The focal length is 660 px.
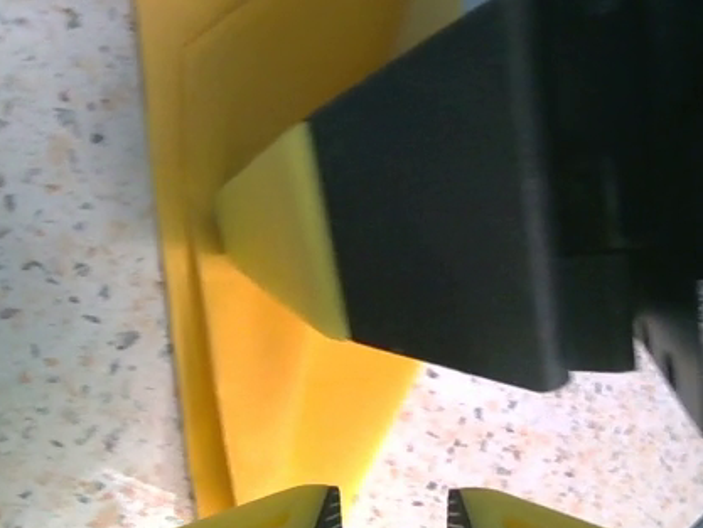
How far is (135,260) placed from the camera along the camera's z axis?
0.417 ft

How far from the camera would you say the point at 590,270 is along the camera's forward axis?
0.317 feet

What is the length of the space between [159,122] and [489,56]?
6.9cm

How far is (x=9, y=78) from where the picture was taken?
0.11 m

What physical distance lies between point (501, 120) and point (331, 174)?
0.03 metres

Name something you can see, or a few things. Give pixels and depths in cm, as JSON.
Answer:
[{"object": "paper", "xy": [277, 378], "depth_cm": 14.5}]

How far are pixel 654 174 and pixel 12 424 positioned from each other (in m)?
0.11

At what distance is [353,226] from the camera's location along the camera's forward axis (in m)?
0.10

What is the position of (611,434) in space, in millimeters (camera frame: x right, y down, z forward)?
(93, 61, 230)

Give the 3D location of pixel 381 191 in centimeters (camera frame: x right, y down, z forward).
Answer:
(0.5, -1.1, 9.7)

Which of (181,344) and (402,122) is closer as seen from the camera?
(402,122)

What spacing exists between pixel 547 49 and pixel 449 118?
1.7 centimetres

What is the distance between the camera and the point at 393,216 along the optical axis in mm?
98

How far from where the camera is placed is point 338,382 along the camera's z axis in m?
0.15

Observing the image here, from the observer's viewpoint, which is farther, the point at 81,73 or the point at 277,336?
the point at 277,336

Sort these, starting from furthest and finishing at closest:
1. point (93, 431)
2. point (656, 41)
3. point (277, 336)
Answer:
1. point (277, 336)
2. point (93, 431)
3. point (656, 41)

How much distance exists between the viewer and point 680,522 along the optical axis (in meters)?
0.26

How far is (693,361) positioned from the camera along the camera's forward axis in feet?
0.28
